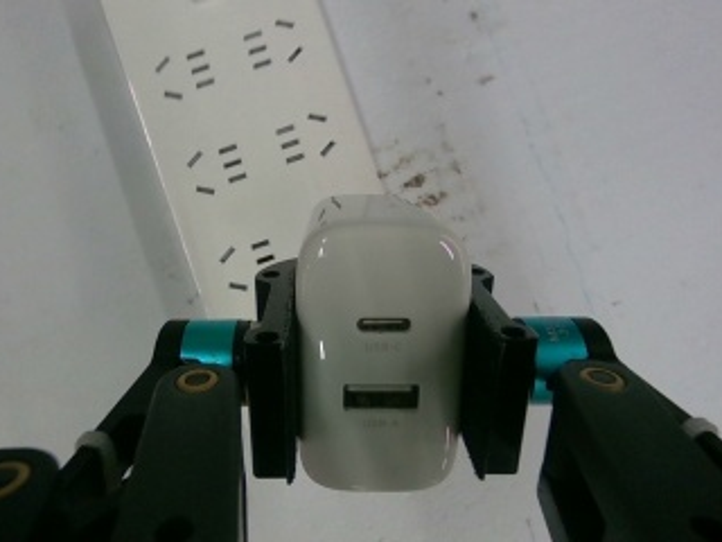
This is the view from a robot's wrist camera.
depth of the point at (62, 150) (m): 0.22
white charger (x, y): (382, 353)
